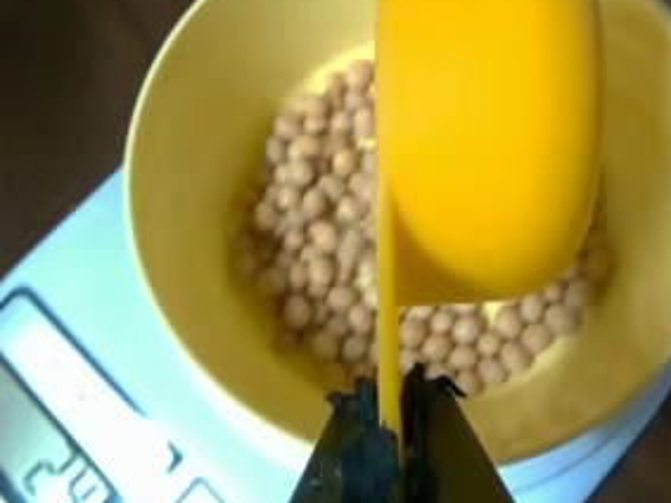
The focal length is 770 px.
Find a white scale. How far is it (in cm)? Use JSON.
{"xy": [98, 499], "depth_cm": 19.6}
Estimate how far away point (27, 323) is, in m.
0.21
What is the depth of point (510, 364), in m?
0.17
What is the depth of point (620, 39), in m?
0.16
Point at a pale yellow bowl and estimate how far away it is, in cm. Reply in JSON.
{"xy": [280, 17], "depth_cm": 17.9}
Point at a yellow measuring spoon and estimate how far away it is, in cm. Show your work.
Location: (487, 32)
Edges: (380, 162), (598, 162)
Size in the image = 598 - 380 = 218 px
True size ≈ 2.9 cm
Distance from the camera = focal length * true size / size in the image = 770 * 2.9 / 218 = 10.2 cm
